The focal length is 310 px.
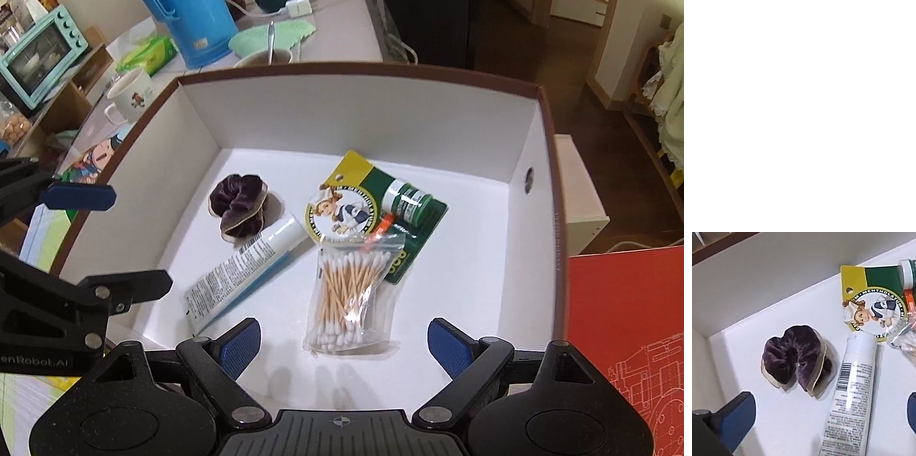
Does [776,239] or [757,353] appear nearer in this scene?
[776,239]

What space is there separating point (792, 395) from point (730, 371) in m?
0.074

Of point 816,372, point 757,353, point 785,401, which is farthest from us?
point 757,353

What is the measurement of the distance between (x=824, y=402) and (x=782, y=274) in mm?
135

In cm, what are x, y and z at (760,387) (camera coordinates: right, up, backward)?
(-4.4, -4.4, -30.4)

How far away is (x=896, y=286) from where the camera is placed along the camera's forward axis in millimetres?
319

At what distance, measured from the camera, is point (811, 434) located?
0.896 feet

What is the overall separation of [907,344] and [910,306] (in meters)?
0.052

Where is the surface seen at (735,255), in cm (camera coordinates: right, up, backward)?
(-6.3, 7.9, -26.4)

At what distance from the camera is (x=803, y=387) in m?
0.267

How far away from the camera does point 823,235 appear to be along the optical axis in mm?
285

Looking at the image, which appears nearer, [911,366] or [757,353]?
[911,366]

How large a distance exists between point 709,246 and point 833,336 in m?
0.150

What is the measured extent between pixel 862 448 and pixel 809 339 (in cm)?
10.7

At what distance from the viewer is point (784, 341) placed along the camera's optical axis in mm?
280

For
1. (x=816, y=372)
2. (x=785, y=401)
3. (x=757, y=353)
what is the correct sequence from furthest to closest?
(x=757, y=353), (x=785, y=401), (x=816, y=372)

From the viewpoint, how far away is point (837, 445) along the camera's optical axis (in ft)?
0.829

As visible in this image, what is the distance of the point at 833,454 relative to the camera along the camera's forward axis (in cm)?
25.1

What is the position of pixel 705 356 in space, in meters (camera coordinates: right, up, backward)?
(-0.106, -0.014, -0.318)

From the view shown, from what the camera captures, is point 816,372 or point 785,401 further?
point 785,401

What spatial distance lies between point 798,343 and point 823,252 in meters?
0.101

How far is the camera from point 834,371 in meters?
0.294

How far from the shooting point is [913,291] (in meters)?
0.310
